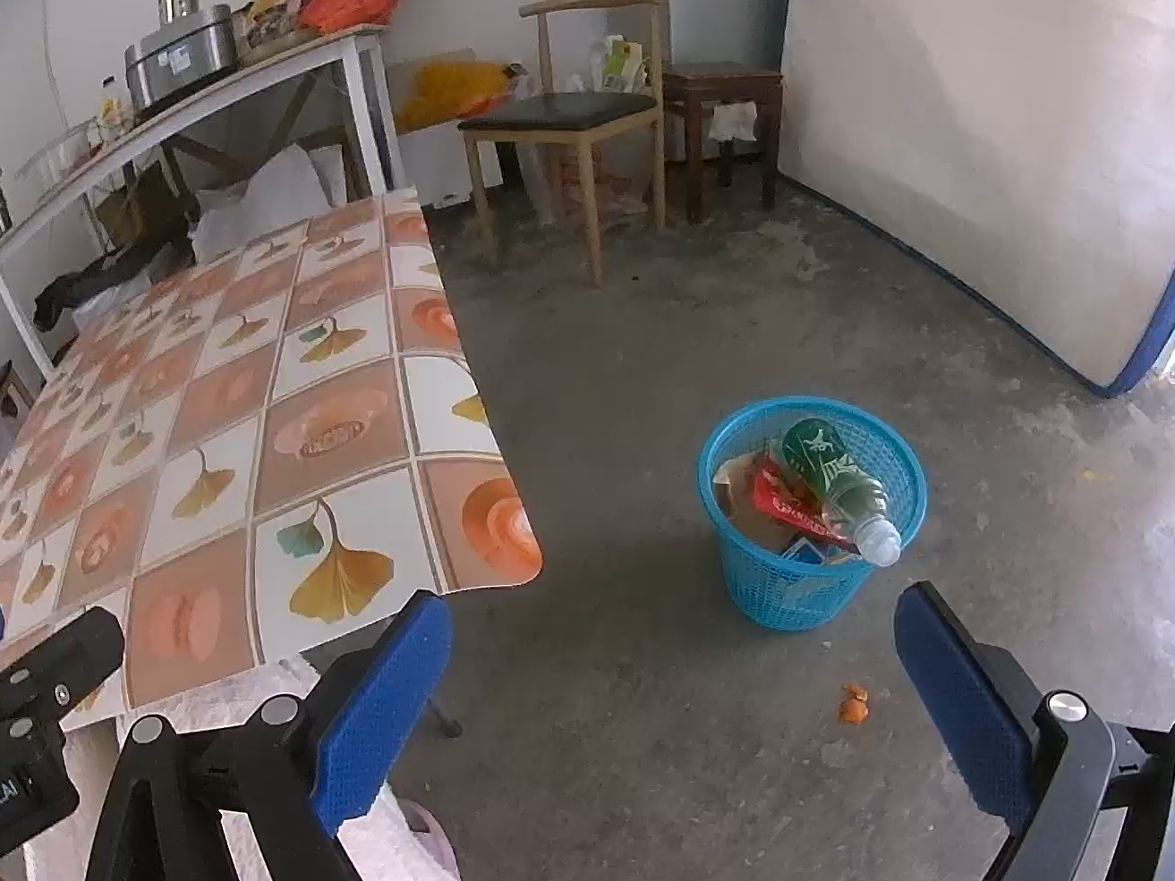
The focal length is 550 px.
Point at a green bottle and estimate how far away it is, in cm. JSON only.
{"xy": [855, 503], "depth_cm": 49.9}
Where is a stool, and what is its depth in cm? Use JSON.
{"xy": [692, 83], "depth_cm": 124.8}
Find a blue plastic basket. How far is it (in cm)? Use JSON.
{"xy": [781, 592], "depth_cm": 57.0}
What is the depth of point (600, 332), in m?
1.17
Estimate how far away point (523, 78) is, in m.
1.88
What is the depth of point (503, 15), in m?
1.74
